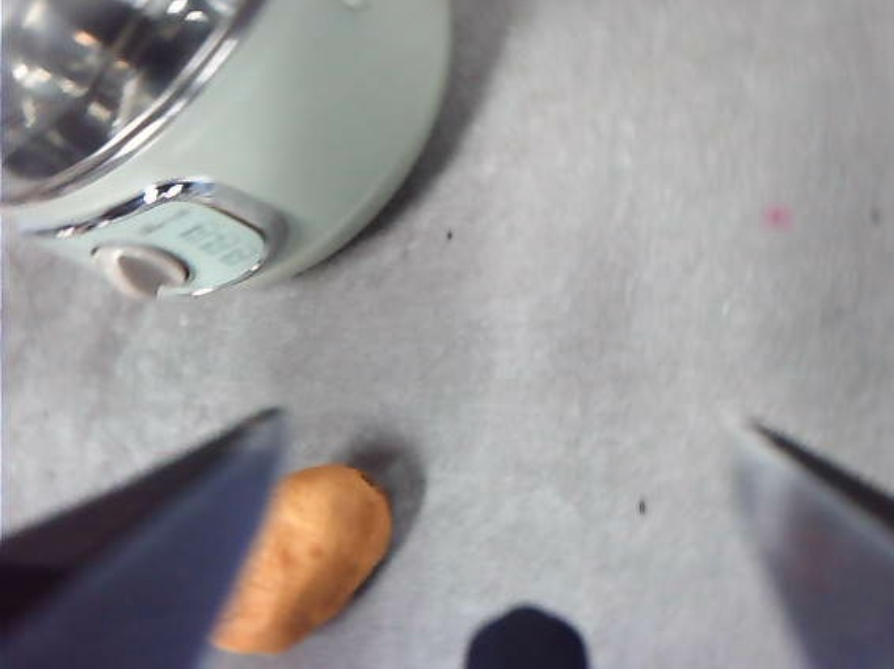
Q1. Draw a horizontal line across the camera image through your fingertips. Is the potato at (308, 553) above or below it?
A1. In the camera image, the potato at (308, 553) is below the fingertips.

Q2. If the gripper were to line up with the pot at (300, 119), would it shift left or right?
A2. For the pot at (300, 119), it's left.

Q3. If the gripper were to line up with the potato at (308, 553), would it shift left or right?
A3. For the potato at (308, 553), it's left.

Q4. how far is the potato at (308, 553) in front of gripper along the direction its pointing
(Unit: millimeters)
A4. Close to 119 mm.

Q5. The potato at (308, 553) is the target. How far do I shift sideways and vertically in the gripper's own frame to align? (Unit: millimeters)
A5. Go 86 mm left and 136 mm down.

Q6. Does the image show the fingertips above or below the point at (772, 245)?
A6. In the image, the fingertips are below the point at (772, 245).

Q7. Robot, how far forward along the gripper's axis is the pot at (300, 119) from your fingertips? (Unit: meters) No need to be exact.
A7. The pot at (300, 119) is 0.20 m ahead.

